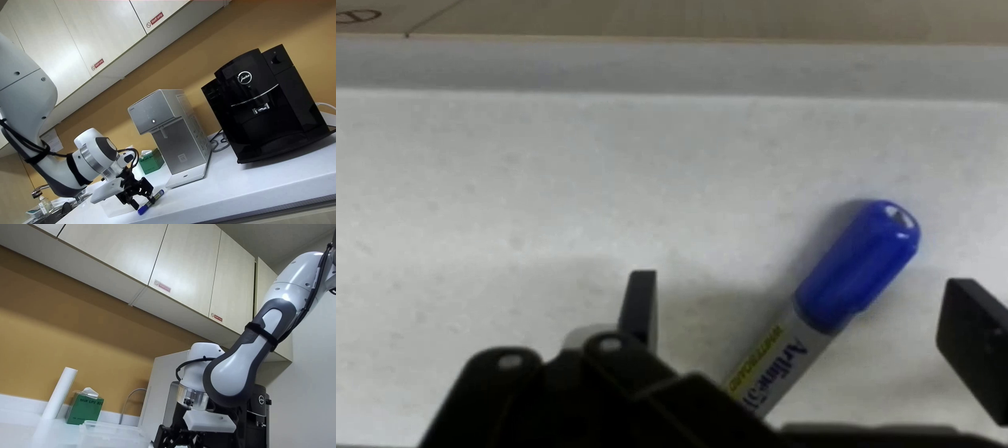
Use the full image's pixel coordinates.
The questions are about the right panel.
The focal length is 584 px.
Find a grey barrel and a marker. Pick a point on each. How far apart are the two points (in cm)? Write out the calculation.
Grey barrel: pixel (775, 366), depth: about 17.6 cm
Marker: pixel (825, 304), depth: about 16.3 cm
Offset in the image plane: about 2.4 cm
Depth offset = 17.6 - 16.3 = 1.3 cm
Straight-line distance = sqrt(offset in the image plane^2 + depth offset^2) = sqrt(2.4^2 + 1.3^2) = 2.7 cm
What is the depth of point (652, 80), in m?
0.154
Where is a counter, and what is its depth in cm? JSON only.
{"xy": [420, 208], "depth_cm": 17.3}
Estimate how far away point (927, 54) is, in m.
0.174
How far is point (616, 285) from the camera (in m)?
0.185
